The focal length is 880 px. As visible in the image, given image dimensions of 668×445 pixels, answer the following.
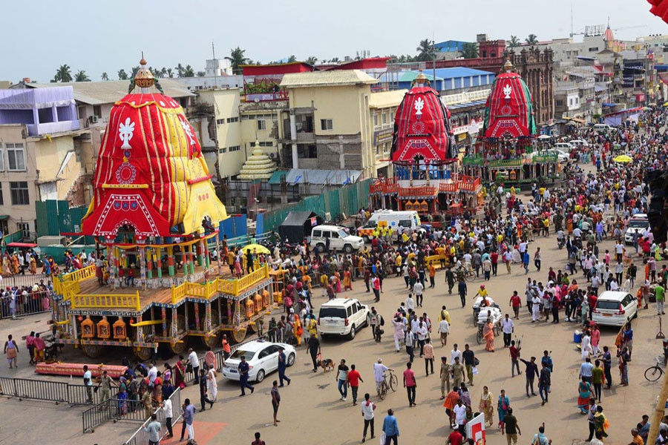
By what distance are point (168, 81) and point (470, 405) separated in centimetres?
4905

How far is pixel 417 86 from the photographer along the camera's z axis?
51750mm

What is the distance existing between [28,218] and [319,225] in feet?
53.4

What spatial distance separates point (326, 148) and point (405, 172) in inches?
362

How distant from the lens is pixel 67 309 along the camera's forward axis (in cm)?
2845

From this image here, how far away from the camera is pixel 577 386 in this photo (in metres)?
23.3

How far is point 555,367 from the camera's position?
24.8 m

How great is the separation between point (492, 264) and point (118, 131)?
16.4 m

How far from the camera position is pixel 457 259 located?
3862 centimetres

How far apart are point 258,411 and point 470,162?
42.7 m

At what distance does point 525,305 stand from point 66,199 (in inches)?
1103

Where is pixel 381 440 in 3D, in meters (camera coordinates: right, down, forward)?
(1.04, 4.84, 19.41)

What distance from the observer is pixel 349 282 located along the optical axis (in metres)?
35.3

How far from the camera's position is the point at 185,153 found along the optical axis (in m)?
29.3

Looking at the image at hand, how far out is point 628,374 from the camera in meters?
23.8

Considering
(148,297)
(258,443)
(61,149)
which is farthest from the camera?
(61,149)

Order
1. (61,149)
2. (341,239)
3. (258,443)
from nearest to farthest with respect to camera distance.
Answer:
1. (258,443)
2. (341,239)
3. (61,149)

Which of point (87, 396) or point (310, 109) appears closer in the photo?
point (87, 396)

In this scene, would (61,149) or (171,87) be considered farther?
(171,87)

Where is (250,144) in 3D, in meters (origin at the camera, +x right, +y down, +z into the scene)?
(-6.11, -5.67, 64.19)

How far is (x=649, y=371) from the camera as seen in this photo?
2352 centimetres

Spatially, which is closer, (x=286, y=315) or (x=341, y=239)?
(x=286, y=315)

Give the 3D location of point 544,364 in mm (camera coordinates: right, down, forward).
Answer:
(5303, 3582, 22109)
